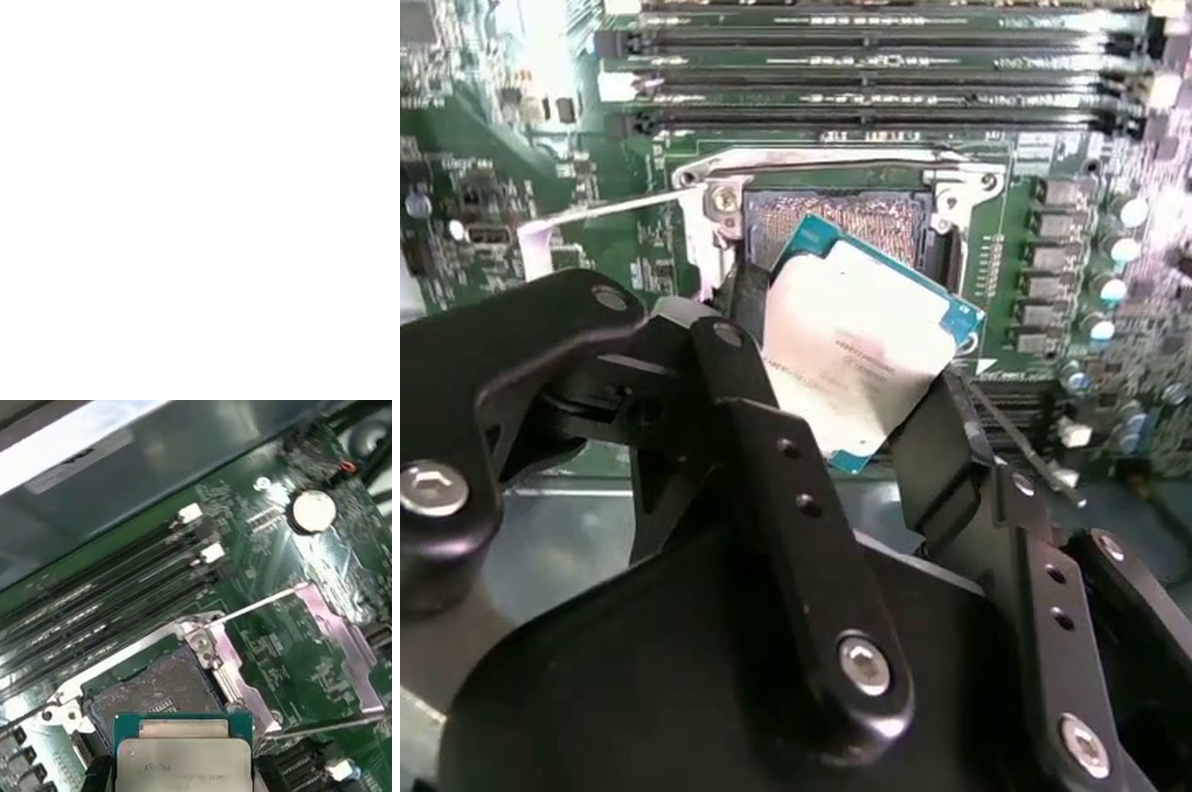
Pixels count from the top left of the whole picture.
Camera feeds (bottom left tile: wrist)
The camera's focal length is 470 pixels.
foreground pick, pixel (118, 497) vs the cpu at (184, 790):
cpu at (184, 790)
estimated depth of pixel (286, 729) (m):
0.236
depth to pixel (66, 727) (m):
0.224
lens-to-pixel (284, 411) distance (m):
0.195
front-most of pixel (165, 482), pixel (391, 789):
pixel (165, 482)
